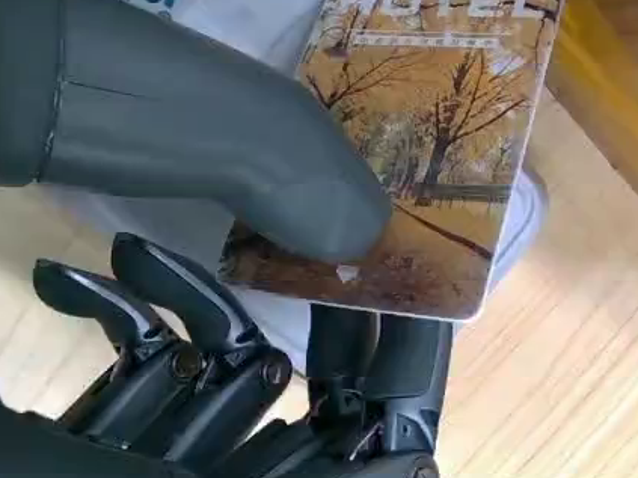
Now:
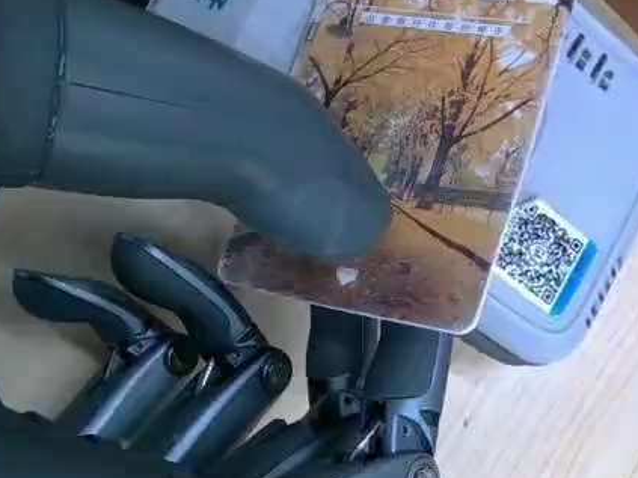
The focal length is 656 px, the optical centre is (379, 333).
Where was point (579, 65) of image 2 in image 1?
hidden
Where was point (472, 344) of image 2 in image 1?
hidden
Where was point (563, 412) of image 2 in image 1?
hidden
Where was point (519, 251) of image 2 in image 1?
hidden
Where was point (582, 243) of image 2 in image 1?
hidden
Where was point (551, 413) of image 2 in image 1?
hidden
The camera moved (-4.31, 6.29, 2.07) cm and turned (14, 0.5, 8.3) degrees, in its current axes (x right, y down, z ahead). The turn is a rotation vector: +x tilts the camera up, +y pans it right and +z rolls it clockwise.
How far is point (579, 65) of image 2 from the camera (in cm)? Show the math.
Match in image 1: hidden, so can't triangulate
Depth ≈ 17.7 cm
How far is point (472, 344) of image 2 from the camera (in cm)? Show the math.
Match in image 1: hidden, so can't triangulate
Depth ≈ 19.3 cm
